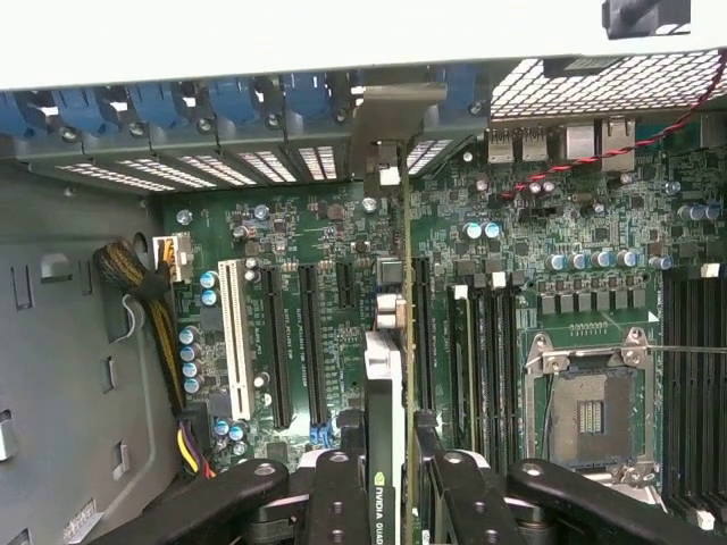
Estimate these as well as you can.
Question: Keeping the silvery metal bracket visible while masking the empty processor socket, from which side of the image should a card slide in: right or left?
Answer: Right

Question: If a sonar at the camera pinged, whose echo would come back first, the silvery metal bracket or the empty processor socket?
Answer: The silvery metal bracket

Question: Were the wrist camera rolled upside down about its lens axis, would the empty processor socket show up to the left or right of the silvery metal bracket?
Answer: Left

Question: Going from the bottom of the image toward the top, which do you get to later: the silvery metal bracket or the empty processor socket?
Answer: The silvery metal bracket

